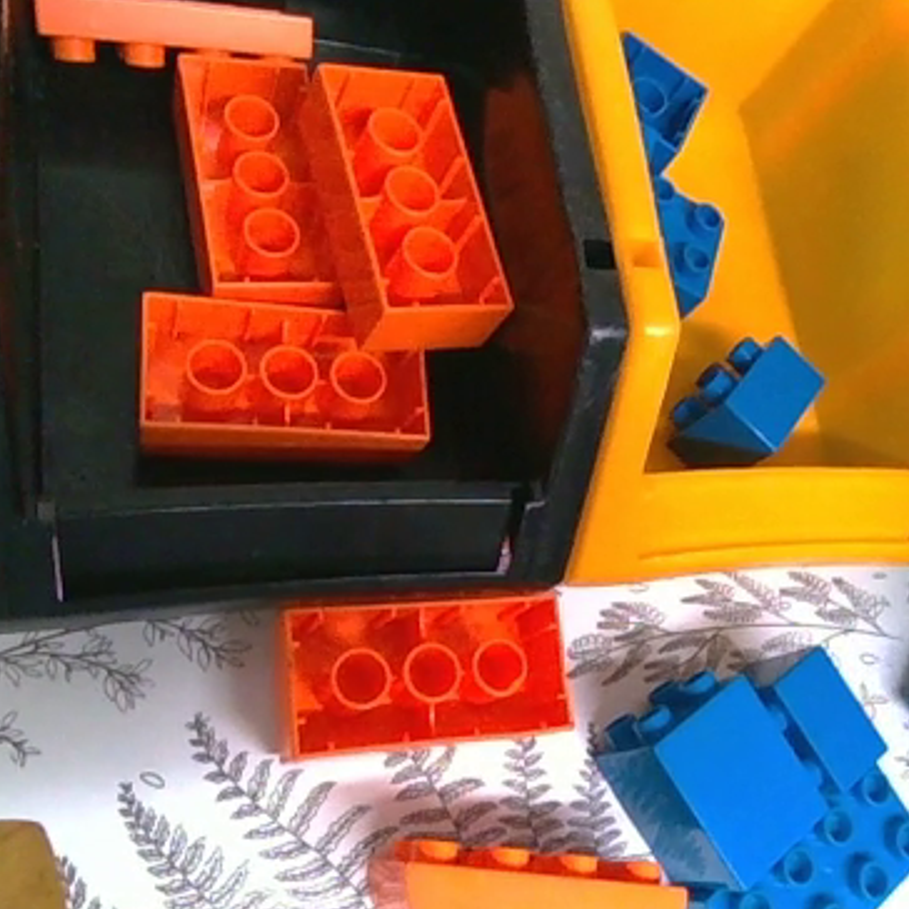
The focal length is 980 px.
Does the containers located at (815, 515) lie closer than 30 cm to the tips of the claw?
yes
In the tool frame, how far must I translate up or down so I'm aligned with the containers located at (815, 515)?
down 3.8 cm
